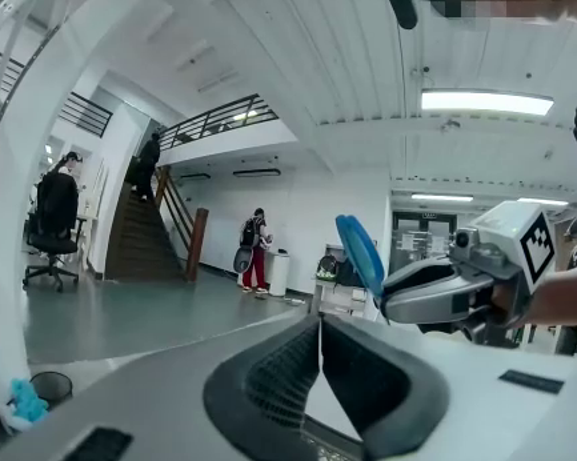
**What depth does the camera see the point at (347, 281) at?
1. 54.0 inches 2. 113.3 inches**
2

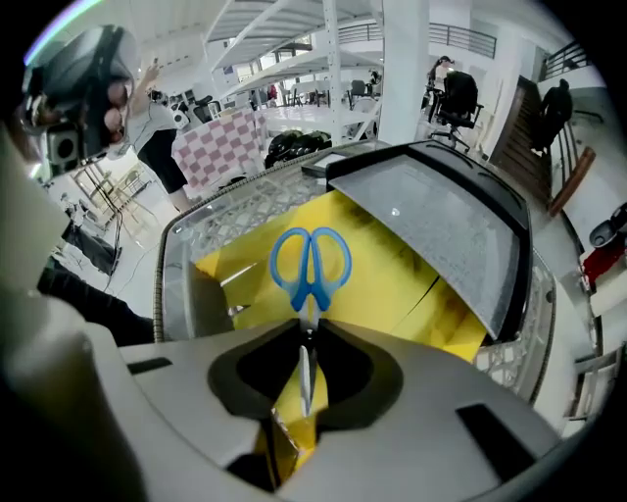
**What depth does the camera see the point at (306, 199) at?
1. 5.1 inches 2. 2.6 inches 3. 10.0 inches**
3

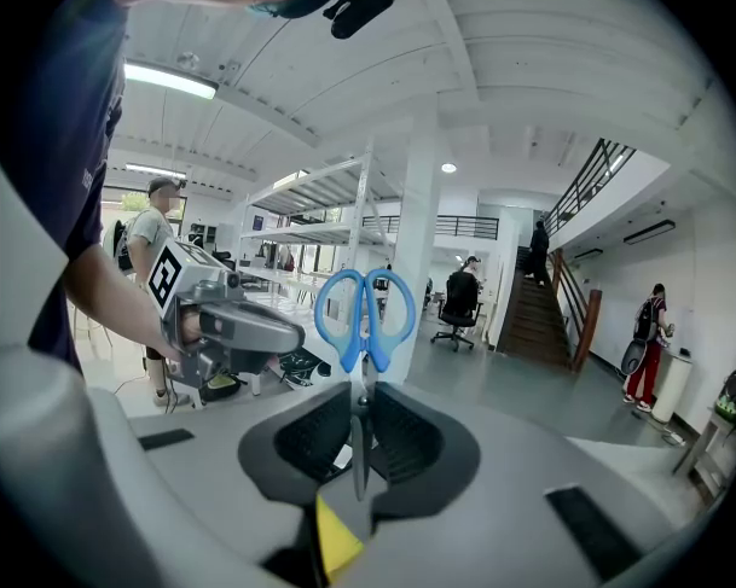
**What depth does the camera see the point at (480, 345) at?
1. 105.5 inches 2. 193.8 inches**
1

